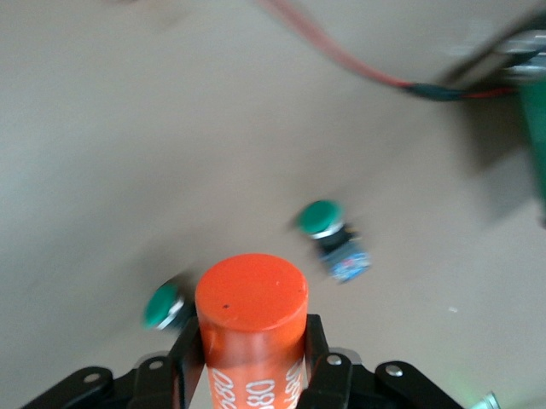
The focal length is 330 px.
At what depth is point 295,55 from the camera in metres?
0.258

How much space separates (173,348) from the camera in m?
0.127

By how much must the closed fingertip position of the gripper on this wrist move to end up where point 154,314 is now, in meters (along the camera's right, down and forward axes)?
(-0.094, 0.030, 0.120)

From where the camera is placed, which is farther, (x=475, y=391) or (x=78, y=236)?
(x=475, y=391)

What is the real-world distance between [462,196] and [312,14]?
23.6 cm

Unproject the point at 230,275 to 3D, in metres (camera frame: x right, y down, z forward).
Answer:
(-0.018, 0.027, 0.131)

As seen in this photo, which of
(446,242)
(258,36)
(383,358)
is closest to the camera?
(258,36)

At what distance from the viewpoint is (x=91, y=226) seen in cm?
27.3

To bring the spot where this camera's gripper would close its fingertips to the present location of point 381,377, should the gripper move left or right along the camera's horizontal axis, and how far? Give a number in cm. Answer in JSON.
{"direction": "right", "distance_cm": 4.4}

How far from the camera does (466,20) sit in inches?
10.88

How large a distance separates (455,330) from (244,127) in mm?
372

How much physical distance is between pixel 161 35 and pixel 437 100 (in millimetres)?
238

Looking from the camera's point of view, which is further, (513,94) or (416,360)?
(416,360)

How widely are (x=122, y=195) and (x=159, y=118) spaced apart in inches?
2.76

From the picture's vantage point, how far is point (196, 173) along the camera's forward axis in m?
0.276

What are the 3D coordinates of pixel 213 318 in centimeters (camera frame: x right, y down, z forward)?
(-2.2, 3.9, 11.6)

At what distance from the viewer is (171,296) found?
11.50 inches

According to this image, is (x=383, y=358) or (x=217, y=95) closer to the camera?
(x=217, y=95)

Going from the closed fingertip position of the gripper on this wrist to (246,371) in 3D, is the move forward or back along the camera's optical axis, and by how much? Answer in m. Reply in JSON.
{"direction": "back", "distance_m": 0.043}

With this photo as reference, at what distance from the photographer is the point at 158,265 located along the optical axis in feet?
0.981

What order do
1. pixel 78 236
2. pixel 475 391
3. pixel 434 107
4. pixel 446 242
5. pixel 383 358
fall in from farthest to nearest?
pixel 475 391 > pixel 383 358 > pixel 446 242 > pixel 434 107 > pixel 78 236

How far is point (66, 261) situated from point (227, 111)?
186mm

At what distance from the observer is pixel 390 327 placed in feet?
1.294

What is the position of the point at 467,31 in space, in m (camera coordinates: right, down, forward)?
(0.164, -0.152, 0.280)

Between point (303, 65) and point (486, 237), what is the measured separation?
287 millimetres

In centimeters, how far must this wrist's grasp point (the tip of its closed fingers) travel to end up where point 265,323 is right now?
5.5

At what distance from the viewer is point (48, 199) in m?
0.257
